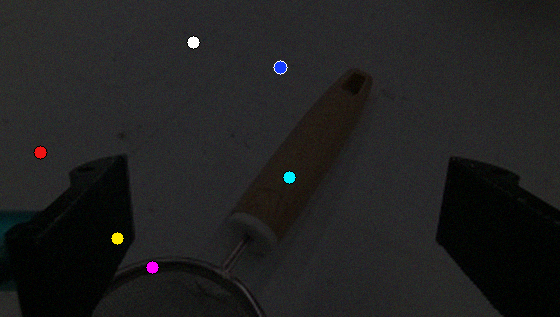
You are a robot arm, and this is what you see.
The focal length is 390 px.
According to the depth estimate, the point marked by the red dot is 166mm from the camera.
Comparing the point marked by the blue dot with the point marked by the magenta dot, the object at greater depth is the point marked by the blue dot.
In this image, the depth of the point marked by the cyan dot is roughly 157mm.
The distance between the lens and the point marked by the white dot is 233mm.
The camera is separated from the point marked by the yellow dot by 89mm.
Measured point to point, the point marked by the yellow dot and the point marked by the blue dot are 164mm apart.
